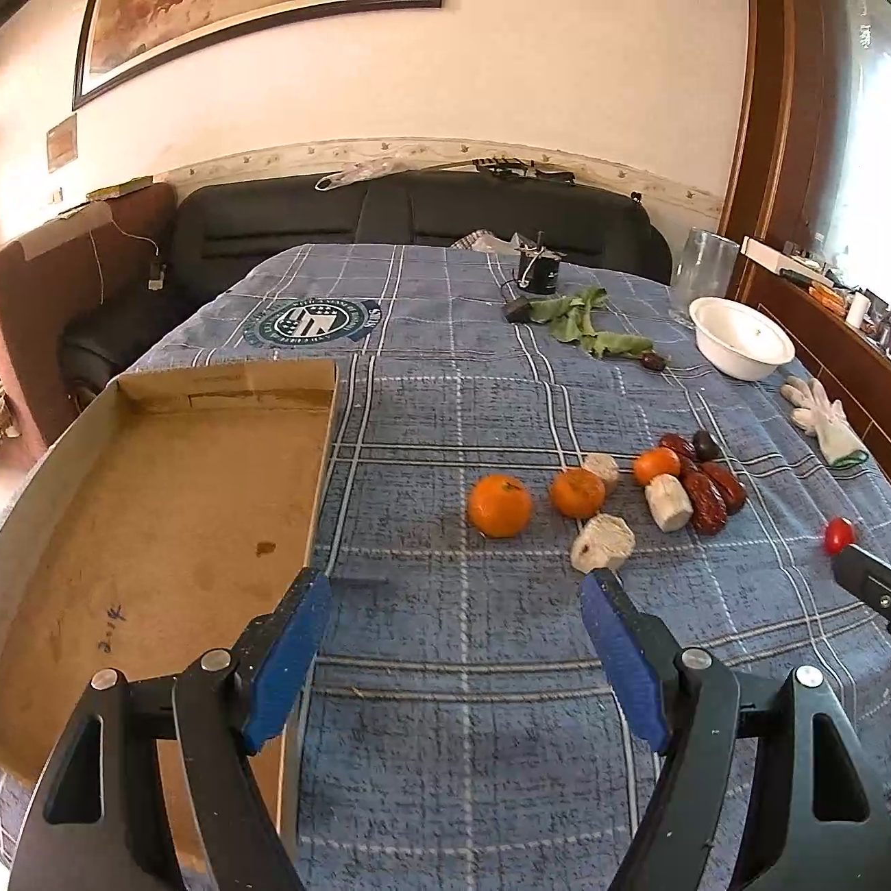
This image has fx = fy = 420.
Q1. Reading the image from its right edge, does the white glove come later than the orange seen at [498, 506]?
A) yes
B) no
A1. B

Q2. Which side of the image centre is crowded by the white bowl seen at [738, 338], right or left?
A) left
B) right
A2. B

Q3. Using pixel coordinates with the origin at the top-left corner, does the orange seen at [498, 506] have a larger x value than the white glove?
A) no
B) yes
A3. A

